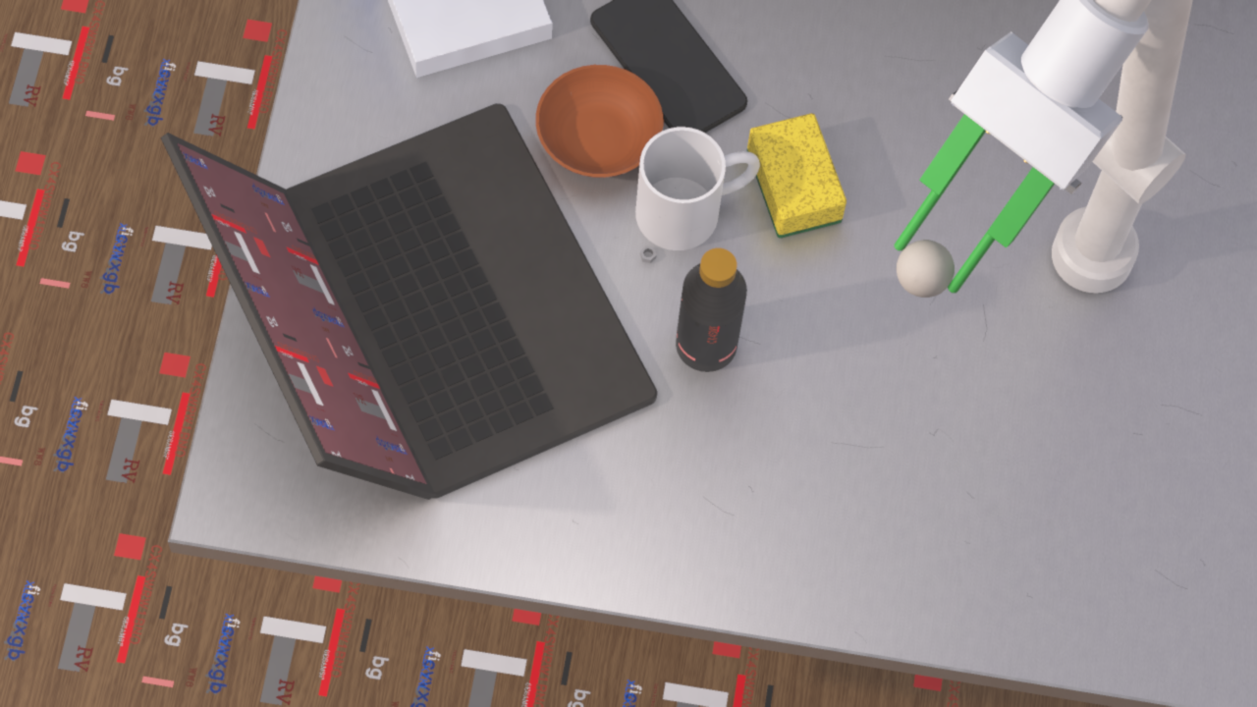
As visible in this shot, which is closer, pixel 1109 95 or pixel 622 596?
pixel 622 596

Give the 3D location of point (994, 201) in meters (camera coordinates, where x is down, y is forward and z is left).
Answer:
(-0.136, 2.518, -0.328)

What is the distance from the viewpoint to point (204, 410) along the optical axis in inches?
94.74

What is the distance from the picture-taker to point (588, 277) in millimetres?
2458

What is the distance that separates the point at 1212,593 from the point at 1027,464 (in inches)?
7.43

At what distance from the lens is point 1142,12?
6.313 feet

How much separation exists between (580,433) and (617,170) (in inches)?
9.89

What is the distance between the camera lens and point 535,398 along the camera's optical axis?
7.903ft

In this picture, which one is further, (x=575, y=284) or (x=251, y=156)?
(x=251, y=156)

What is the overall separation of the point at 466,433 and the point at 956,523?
0.423 m

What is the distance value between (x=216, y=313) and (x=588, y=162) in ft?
2.620

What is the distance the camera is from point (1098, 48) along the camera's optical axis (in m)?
1.922

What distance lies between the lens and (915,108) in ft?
8.377

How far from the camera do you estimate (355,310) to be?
2437 millimetres

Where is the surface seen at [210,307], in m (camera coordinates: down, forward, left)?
(-0.052, 3.178, 0.472)

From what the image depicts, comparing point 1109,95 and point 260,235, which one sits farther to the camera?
point 1109,95

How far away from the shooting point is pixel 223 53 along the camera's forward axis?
130.38 inches
